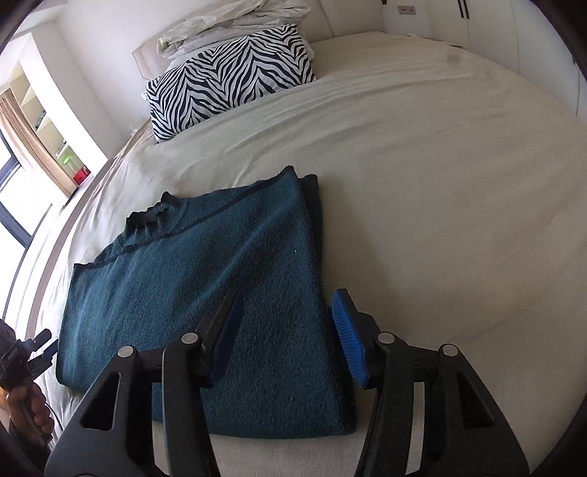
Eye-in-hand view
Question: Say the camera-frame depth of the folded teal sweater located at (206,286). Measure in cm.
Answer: 21.3

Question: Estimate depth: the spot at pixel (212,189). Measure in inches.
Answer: 12.9

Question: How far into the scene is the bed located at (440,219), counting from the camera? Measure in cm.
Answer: 17.5

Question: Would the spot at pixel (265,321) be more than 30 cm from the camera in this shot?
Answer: no

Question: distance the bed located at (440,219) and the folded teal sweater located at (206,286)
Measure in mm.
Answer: 235

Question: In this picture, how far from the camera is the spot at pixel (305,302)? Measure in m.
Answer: 0.167

